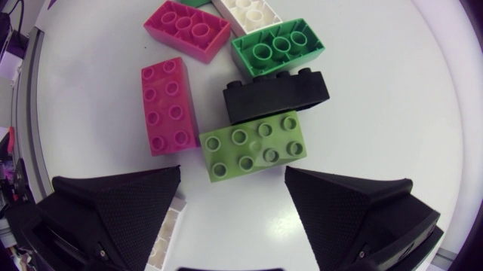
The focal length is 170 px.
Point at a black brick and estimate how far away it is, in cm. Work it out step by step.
Location: (277, 95)
Edges: (272, 75), (280, 113)
Size in pixels = sqrt((280 - 272)^2 + (113 - 75)^2) = 39 px
Real size: about 2.2 cm
Distance = focal length * real size / size in pixels = 170 * 2.2 / 39 = 9.6 cm
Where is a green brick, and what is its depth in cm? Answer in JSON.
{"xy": [279, 46], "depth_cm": 11.2}
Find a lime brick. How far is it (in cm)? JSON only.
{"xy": [255, 147], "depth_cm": 10.1}
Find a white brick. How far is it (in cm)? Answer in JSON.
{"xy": [167, 230], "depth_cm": 9.3}
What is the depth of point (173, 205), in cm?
9.9
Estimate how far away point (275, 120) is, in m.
0.101
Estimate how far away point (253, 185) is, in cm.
11.8
